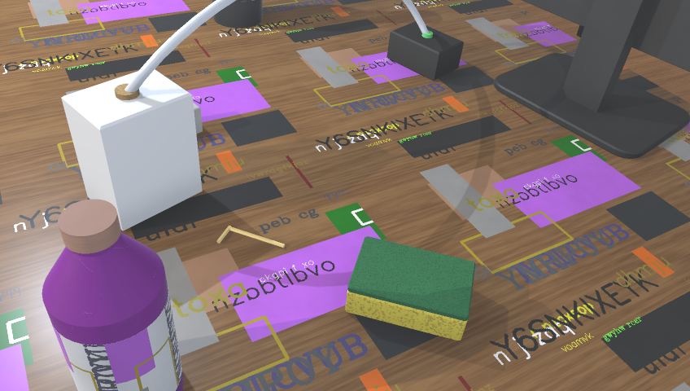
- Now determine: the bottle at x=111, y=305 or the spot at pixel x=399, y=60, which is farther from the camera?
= spot at pixel x=399, y=60
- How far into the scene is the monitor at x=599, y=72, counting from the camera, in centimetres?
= 73.8
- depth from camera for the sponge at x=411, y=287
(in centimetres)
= 47.7
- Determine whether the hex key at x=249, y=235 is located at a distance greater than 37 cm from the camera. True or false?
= true
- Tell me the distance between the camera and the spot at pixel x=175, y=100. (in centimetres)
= 51.4
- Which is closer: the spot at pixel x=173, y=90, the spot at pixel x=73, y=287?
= spot at pixel x=73, y=287
